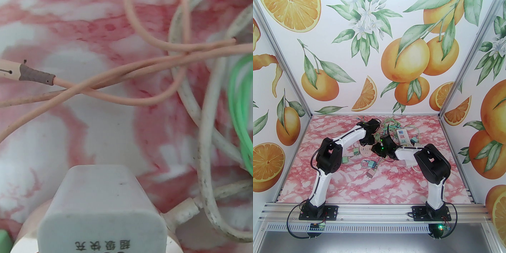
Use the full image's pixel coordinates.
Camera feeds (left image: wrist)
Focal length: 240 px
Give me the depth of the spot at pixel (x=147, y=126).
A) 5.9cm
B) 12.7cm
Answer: B) 12.7cm
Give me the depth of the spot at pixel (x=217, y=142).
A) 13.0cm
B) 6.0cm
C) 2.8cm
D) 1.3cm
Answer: A) 13.0cm
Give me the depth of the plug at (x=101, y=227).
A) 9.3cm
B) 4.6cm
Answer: B) 4.6cm
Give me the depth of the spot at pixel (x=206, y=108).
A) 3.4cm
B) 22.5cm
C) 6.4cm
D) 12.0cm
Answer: D) 12.0cm
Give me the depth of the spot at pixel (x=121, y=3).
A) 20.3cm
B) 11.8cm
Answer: B) 11.8cm
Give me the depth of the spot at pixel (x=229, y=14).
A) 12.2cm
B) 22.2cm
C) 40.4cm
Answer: A) 12.2cm
